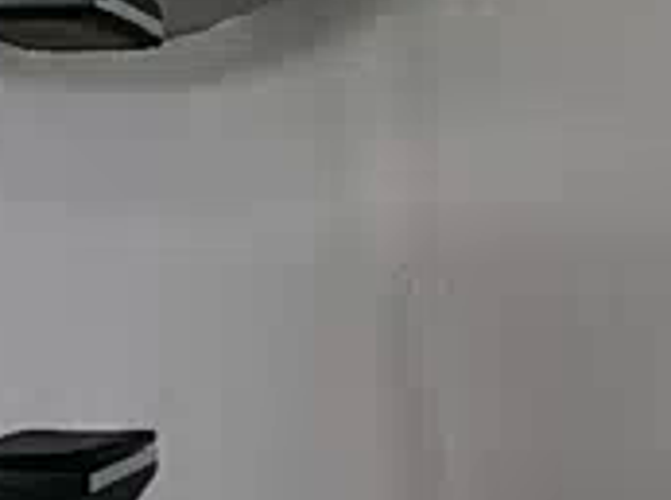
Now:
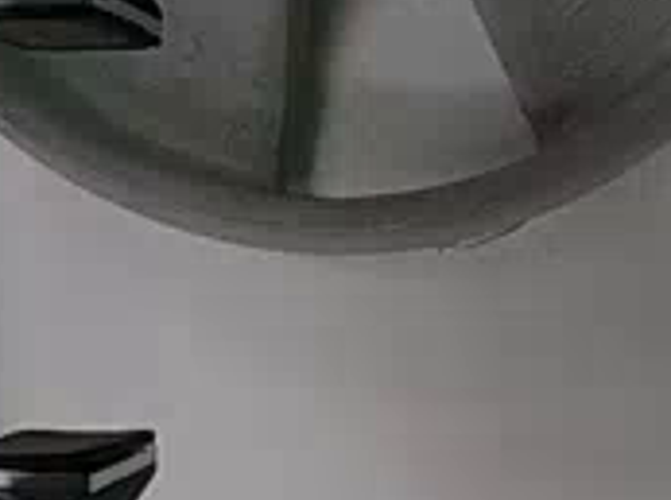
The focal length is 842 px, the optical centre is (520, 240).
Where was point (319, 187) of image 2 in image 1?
hidden
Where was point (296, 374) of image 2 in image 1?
out of view
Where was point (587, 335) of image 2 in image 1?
[269, 151]
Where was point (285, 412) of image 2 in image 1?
out of view
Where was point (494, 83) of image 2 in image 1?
out of view
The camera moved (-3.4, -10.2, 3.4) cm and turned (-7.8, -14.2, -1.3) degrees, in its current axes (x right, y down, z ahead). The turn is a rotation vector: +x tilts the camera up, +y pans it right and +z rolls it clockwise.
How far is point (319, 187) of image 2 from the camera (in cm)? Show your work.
In image 1: hidden, so can't triangulate
Depth by eye ~ 26.4 cm
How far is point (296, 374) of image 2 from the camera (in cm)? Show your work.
In image 1: out of view, so can't triangulate
Depth by eye ~ 26.8 cm
